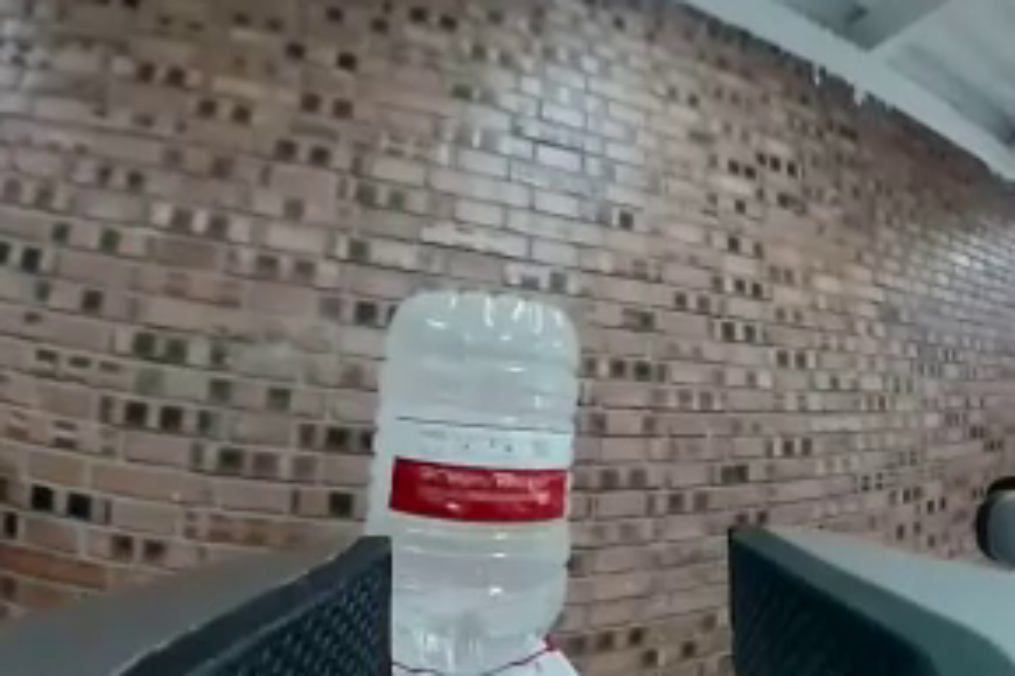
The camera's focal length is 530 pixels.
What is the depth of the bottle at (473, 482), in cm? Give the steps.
Real size ≈ 20.5 cm
Endpoints: (376, 478), (565, 487)
Size in the image = √((565 − 376)² + (487 − 478)²) = 189 px
Distance = focal length × real size / size in the image = 530 × 20.5 / 189 = 57.5 cm
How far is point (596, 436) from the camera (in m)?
1.121
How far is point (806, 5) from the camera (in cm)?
210.7
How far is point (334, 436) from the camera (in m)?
0.900
